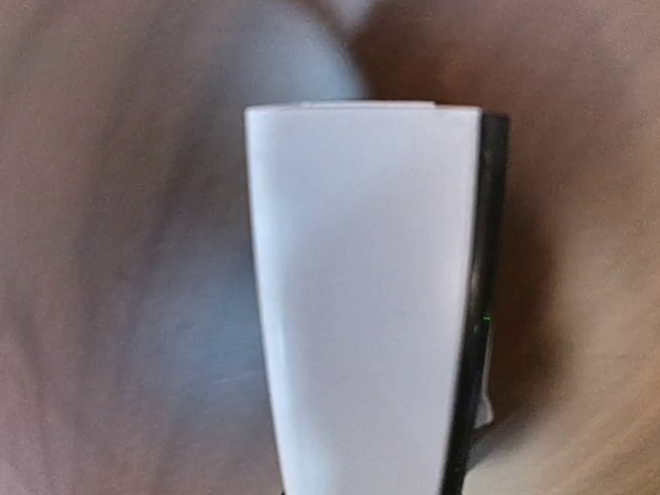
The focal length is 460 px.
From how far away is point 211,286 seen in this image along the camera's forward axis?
86 millimetres

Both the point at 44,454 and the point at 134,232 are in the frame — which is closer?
the point at 134,232

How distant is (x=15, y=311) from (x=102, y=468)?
0.179ft

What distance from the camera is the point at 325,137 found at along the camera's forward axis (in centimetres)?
4.2

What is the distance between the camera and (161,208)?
0.270 ft

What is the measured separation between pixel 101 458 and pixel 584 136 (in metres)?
0.146

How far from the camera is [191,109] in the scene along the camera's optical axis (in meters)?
0.075

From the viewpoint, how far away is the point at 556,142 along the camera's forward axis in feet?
0.213

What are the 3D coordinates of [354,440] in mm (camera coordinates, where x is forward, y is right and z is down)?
(50, 3, 23)

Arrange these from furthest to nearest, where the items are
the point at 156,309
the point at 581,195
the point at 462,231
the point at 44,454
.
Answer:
the point at 44,454 → the point at 156,309 → the point at 581,195 → the point at 462,231

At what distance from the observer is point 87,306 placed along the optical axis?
0.311 feet

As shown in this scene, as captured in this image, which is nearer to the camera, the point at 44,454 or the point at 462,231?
the point at 462,231

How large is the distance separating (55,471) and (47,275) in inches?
3.26

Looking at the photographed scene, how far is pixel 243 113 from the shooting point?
0.073m

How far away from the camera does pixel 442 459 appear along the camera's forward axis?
5.0 cm

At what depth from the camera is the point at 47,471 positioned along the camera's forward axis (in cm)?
12.8

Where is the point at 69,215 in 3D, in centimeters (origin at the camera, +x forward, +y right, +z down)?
(8.8, -5.7, -0.7)

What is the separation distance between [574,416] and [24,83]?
0.137 metres

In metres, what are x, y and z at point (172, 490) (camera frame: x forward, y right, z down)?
(0.113, -0.046, 0.069)

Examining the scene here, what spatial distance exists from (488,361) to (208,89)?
7.0 cm

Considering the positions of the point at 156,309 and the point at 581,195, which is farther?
the point at 156,309

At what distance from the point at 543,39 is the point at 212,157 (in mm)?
58

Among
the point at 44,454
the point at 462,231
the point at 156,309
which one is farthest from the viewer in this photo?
the point at 44,454
